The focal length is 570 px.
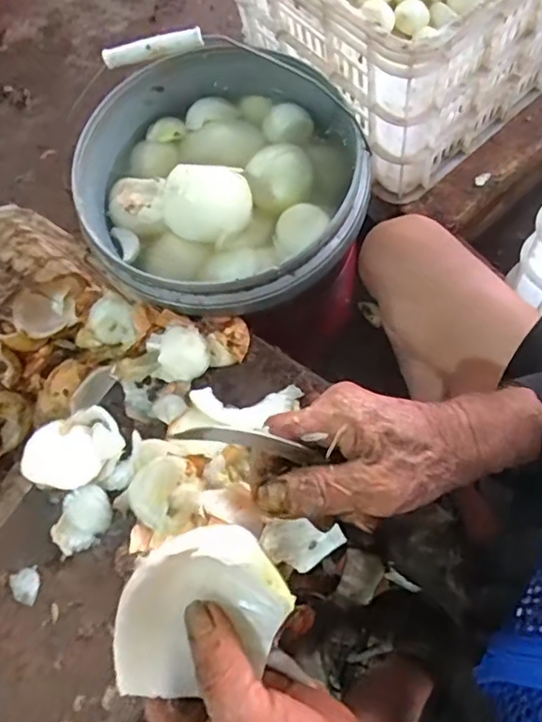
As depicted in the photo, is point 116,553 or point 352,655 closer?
point 116,553

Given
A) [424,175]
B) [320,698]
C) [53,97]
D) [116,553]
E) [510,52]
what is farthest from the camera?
[53,97]

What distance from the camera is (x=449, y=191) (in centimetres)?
72.4

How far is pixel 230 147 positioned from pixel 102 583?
1.531 feet

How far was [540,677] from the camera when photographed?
30.0 centimetres

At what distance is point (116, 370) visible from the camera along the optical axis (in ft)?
1.897

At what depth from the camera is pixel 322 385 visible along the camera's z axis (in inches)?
21.68

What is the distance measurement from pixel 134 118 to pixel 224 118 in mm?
103

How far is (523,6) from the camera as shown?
52.8cm

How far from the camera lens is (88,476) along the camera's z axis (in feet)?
1.784

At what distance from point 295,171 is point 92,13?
75.7 centimetres

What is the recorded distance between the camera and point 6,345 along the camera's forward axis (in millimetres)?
769

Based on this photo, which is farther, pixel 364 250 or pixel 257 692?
pixel 364 250

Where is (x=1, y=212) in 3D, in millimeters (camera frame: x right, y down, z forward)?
(-304, -173, 665)

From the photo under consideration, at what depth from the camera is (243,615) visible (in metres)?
0.337

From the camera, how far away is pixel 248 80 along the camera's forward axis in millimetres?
635

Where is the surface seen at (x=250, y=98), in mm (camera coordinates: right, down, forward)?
(-25, -319, 653)

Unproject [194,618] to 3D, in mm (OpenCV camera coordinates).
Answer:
(-38, 133, 330)

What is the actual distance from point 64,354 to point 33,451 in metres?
0.257

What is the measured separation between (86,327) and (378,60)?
46.4 centimetres

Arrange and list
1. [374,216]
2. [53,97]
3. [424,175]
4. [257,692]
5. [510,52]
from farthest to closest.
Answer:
[53,97], [374,216], [424,175], [510,52], [257,692]

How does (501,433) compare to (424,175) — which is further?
(424,175)

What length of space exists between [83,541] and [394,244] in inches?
15.44
